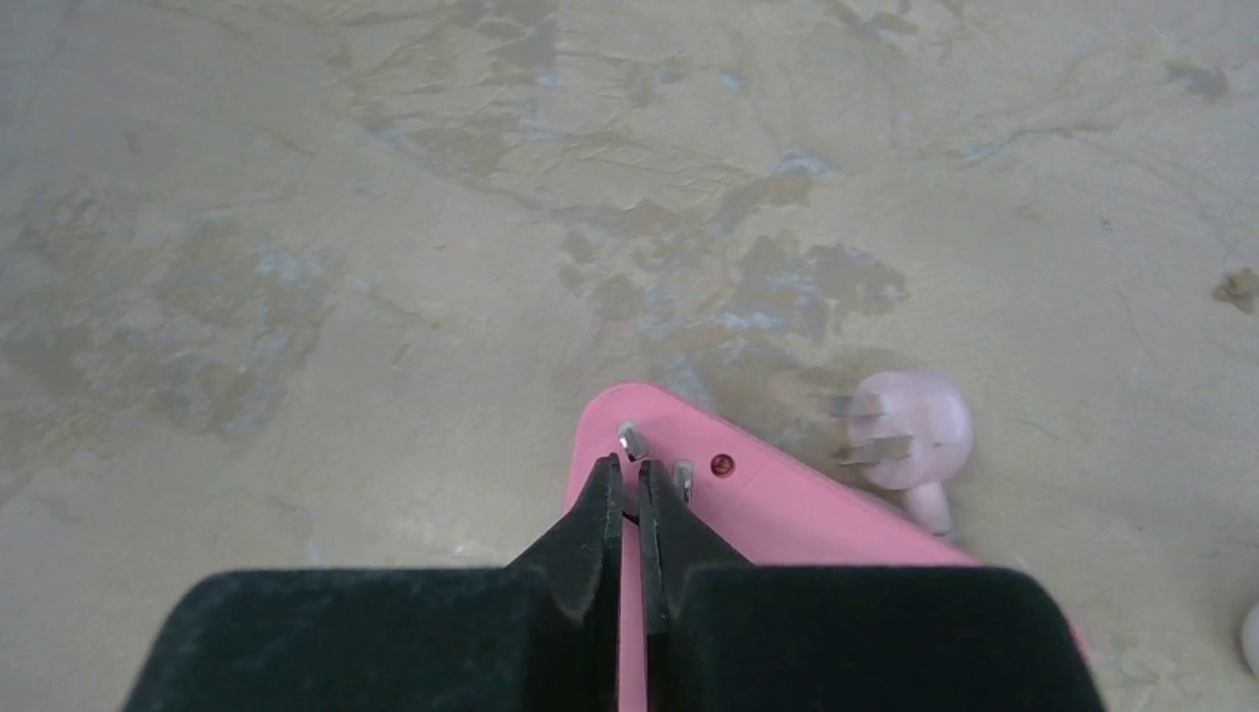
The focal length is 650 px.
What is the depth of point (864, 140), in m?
0.251
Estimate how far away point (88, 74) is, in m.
0.278
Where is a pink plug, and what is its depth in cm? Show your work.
Position in the image: (910, 436)
Endpoints: (850, 436), (964, 461)
Size in the image = √((964 - 850)² + (461 - 436)²) = 117 px
Actual size ≈ 3.4 cm
Distance from the camera = focal length · actual size / size in the image = 650 · 3.4 / 117 = 18.9 cm
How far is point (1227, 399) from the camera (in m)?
0.216
